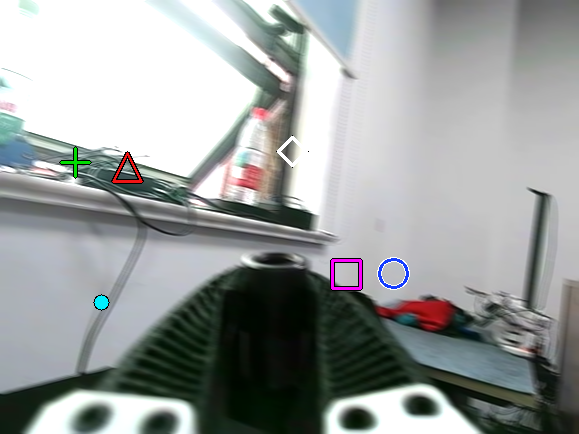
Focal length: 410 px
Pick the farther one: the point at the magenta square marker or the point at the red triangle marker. point at the magenta square marker
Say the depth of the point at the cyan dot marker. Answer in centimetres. 60.8
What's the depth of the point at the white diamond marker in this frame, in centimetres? 138.5
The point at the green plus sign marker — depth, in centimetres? 58.3
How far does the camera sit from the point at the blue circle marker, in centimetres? 209.3
